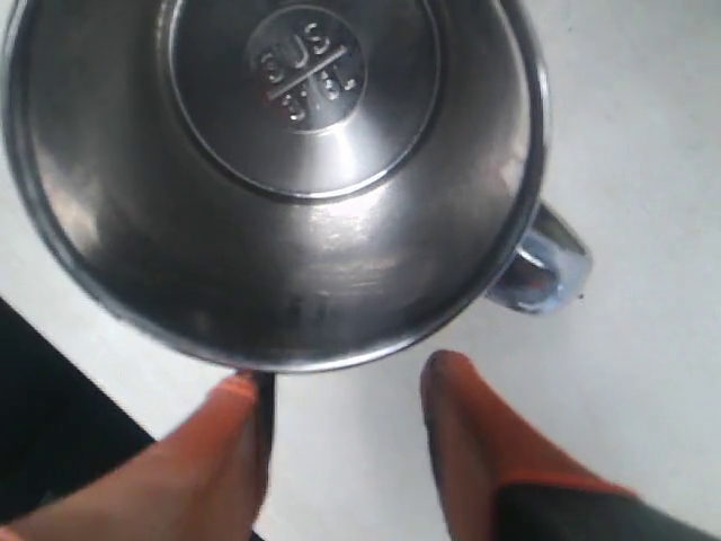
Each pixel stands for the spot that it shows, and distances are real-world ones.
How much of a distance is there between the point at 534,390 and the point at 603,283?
0.051 meters

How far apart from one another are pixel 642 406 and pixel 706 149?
0.340 ft

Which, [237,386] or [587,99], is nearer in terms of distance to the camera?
[237,386]

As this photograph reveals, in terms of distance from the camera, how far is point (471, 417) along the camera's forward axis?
9.0 centimetres

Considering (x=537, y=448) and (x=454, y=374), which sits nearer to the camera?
(x=537, y=448)

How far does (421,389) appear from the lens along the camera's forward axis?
0.692 ft

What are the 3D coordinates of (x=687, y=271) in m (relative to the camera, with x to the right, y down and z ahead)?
(0.111, 0.008, 0.190)

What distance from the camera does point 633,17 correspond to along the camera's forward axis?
0.499 ft

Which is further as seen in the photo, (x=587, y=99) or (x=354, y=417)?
(x=354, y=417)

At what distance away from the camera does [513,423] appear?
0.290 feet

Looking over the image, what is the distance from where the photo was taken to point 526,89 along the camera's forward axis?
3.35 inches

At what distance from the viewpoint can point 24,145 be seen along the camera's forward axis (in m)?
0.084

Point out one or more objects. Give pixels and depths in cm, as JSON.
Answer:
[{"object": "mug", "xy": [282, 169], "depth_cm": 16.4}]

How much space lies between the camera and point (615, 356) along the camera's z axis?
0.207 m

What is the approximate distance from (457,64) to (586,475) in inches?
4.08

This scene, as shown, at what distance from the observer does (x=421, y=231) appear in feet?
0.426

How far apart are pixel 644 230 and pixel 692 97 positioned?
0.043 metres

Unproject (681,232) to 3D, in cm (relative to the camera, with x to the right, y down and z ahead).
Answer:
(10.5, -0.5, 18.3)
